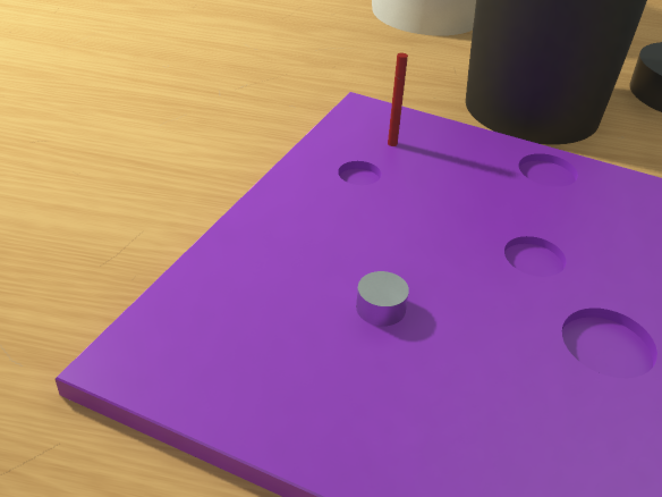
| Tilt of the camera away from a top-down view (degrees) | 50 deg |
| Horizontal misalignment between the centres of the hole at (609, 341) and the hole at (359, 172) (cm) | 12.4 cm |
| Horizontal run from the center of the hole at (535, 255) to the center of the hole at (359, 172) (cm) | 8.3 cm |
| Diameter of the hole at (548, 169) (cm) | 2.6 cm |
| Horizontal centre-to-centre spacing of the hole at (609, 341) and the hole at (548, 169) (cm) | 10.3 cm |
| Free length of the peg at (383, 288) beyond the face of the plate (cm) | 0.9 cm |
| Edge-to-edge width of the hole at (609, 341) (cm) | 3.1 cm |
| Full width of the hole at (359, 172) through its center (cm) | 1.9 cm |
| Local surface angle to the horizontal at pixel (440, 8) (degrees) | 83 deg |
